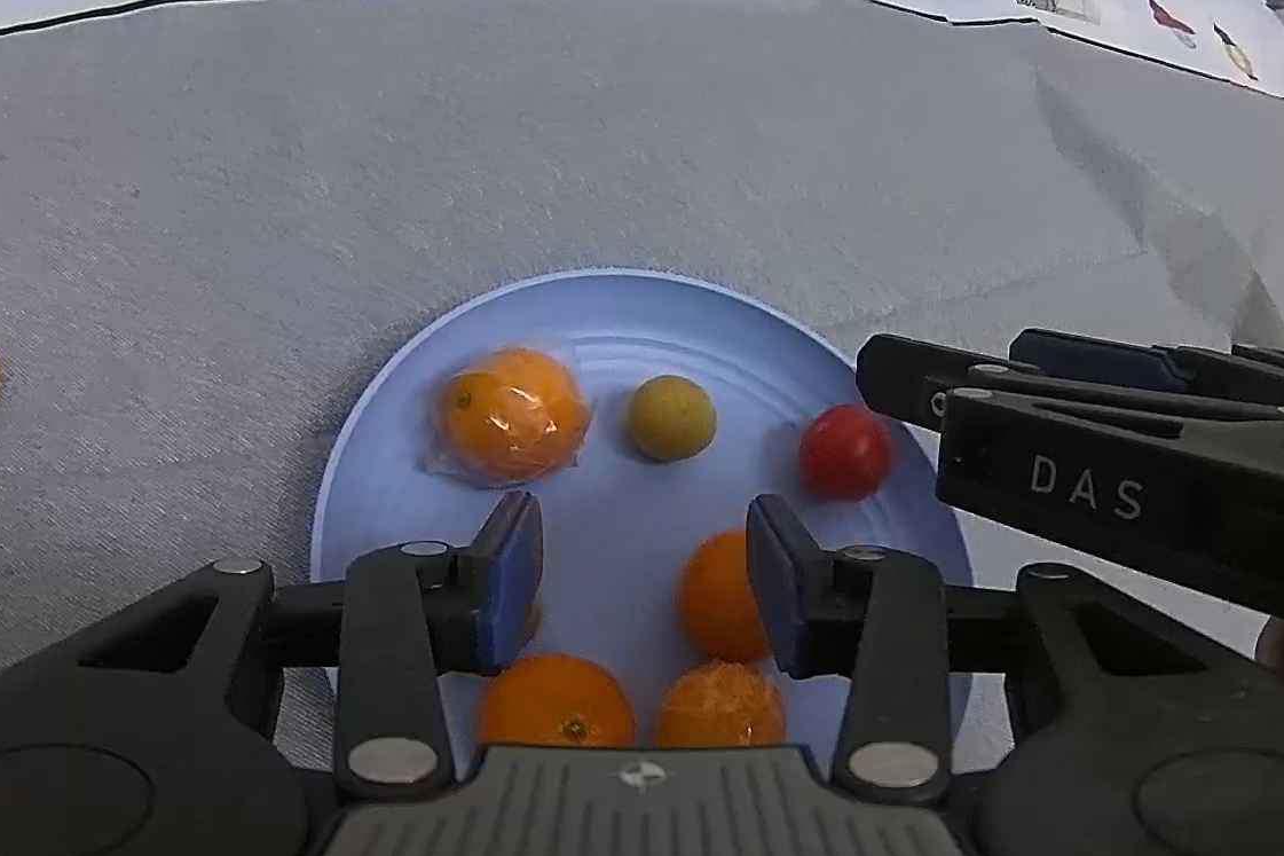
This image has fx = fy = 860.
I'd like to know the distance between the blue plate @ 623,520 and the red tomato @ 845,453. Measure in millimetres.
74 millimeters.
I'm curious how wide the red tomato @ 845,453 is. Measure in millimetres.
30 millimeters.
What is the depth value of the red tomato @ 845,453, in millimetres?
266 millimeters.
